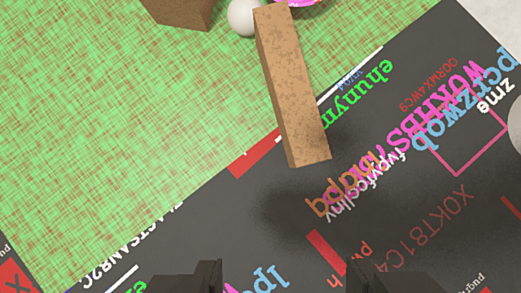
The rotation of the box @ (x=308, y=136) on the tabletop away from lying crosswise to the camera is 75 deg.
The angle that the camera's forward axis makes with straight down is 4 deg.
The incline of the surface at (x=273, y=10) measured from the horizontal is 0 deg.
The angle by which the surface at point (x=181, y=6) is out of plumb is 0 deg.
